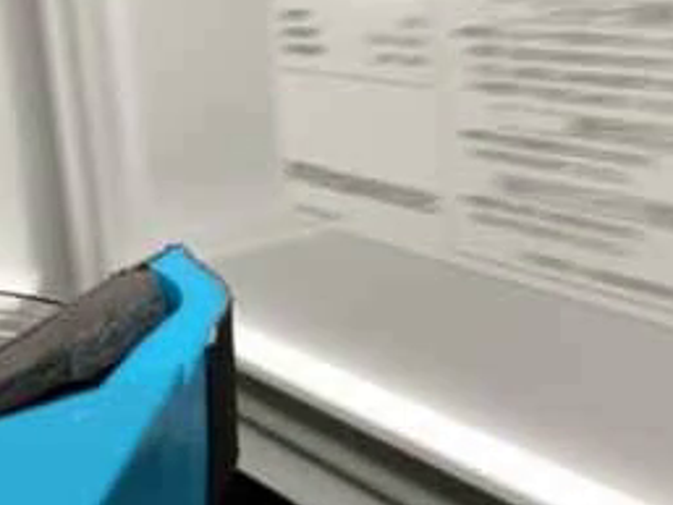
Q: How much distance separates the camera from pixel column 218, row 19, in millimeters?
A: around 304 mm
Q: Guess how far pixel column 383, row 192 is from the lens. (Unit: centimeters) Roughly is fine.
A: around 27 cm
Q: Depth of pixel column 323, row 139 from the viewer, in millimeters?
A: around 282 mm
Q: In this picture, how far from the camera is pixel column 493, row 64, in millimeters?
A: around 231 mm
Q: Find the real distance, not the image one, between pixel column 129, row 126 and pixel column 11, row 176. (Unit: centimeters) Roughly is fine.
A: around 7 cm
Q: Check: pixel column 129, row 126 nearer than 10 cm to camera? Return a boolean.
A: false
